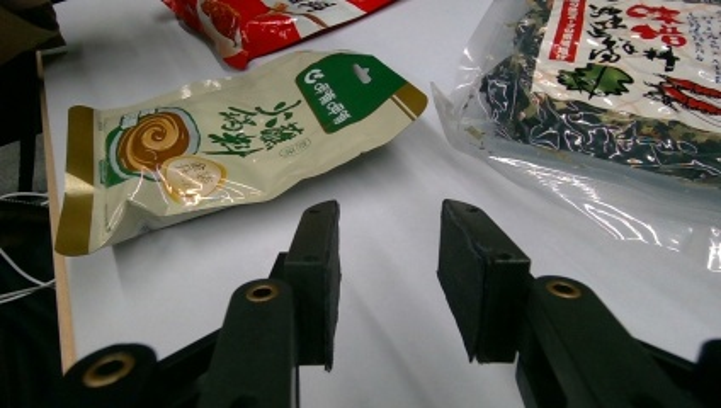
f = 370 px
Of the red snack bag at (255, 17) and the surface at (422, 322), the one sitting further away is the red snack bag at (255, 17).
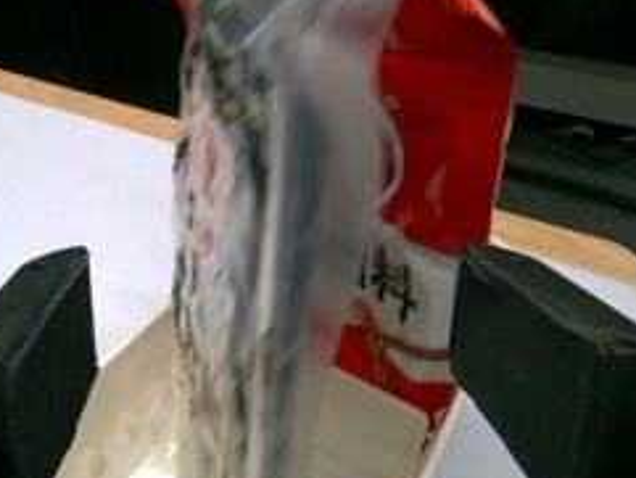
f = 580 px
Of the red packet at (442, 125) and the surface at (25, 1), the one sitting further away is the surface at (25, 1).
